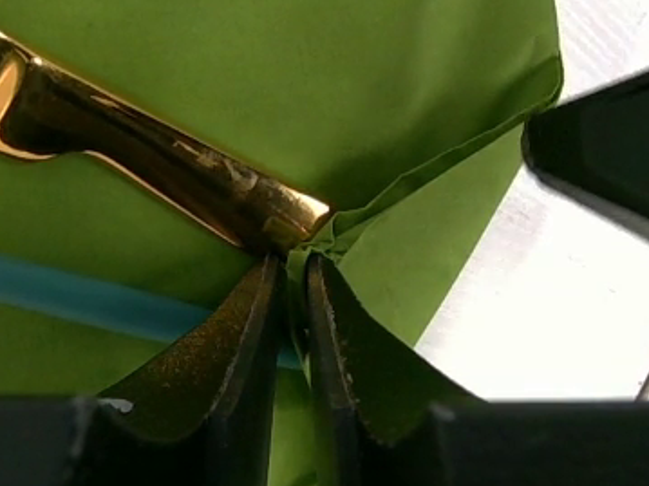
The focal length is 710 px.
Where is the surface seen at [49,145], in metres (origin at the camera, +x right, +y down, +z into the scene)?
(-0.046, -0.016, 0.117)

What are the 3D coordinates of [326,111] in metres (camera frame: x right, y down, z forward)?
(0.000, -0.027, 0.144)

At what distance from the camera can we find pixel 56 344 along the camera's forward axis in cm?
13.1

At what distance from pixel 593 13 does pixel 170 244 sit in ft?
0.408

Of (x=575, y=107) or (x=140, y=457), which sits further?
(x=575, y=107)

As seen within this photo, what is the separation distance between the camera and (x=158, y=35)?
0.397 ft

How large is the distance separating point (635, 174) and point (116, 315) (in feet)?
0.320

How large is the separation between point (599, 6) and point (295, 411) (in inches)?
5.03

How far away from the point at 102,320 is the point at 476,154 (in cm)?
9.1

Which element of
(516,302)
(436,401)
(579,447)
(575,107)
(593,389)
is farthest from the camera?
(593,389)

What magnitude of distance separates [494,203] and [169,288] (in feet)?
0.277

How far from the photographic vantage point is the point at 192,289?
143 mm

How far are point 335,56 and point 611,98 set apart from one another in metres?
0.054

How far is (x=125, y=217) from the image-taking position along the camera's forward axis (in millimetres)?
129

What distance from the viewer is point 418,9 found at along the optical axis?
14.8 centimetres

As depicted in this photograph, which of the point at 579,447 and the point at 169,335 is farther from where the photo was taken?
the point at 169,335

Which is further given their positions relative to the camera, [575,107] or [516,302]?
[516,302]

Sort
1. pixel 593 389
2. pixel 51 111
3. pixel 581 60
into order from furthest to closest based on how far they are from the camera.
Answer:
1. pixel 593 389
2. pixel 581 60
3. pixel 51 111

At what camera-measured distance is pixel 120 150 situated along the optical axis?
12.3cm

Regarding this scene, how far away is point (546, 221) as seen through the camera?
201 millimetres

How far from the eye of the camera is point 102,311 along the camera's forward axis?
132 mm

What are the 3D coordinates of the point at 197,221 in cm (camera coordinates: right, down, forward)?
(-2.5, -0.4, 13.7)

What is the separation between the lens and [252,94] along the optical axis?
13.4cm
